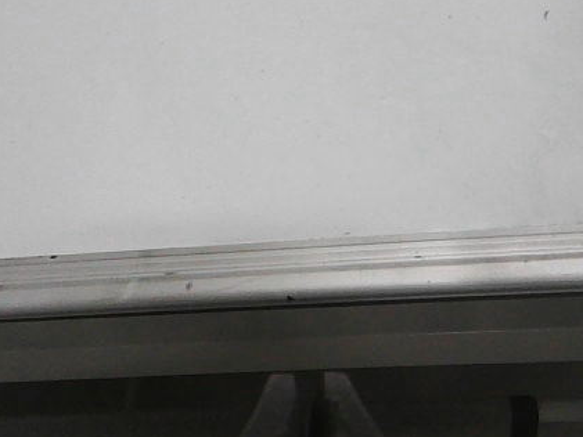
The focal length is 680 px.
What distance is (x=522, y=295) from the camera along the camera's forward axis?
0.21 meters

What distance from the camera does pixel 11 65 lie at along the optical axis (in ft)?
0.79

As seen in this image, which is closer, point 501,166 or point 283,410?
point 283,410

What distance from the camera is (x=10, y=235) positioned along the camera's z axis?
0.24 m

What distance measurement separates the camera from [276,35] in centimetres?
22.7

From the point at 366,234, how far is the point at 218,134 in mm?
59

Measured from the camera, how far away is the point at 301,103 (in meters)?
0.23

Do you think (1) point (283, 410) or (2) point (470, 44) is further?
(2) point (470, 44)

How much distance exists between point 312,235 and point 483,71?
0.248 ft

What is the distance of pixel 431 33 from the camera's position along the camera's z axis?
0.718 ft

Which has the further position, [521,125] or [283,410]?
[521,125]

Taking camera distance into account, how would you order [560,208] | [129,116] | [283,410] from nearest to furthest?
[283,410] → [560,208] → [129,116]

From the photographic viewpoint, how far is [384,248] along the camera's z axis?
0.22m

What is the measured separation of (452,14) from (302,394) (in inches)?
6.15

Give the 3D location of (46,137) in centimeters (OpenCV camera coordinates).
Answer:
(-8.4, -2.8, 23.7)

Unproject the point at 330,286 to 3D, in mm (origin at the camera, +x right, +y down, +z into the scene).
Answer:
(12, 22, 218)

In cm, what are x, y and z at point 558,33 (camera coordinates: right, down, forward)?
(8.3, -5.7, 21.3)

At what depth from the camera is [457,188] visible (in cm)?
21.7

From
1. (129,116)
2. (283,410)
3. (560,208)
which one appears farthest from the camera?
(129,116)

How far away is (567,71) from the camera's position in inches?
8.36

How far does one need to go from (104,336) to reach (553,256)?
149mm

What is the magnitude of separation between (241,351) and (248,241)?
0.04 meters
